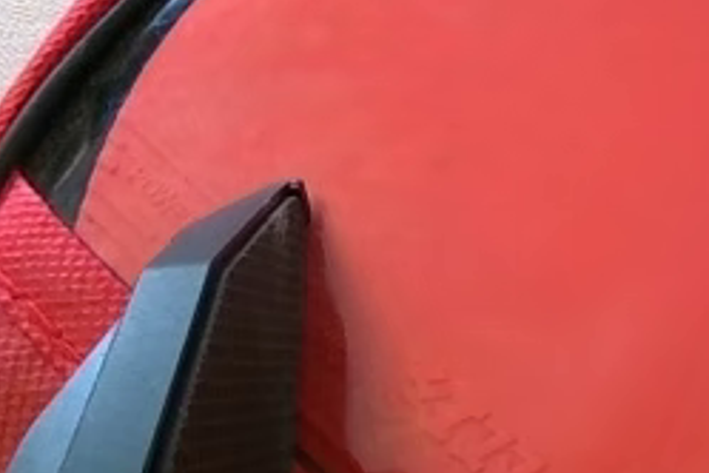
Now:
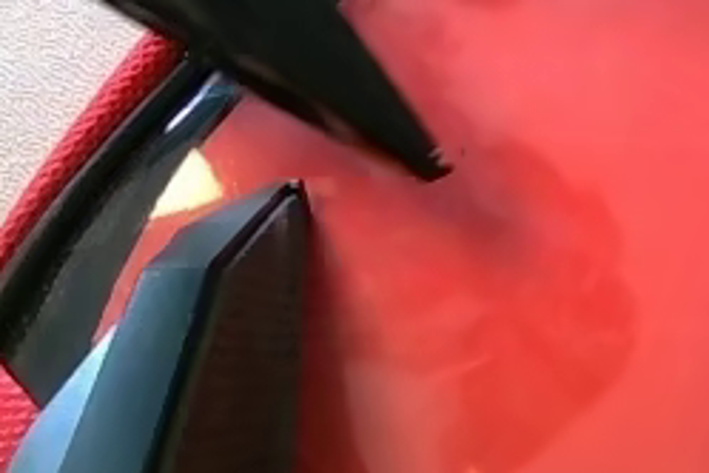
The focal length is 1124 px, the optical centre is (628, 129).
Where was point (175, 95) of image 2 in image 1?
out of view
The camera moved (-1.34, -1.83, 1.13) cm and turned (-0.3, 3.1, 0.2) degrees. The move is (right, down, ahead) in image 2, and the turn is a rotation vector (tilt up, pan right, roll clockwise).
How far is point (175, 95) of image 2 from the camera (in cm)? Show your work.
Same point in image 1: out of view, so can't triangulate
Estimated depth ~ 13.2 cm
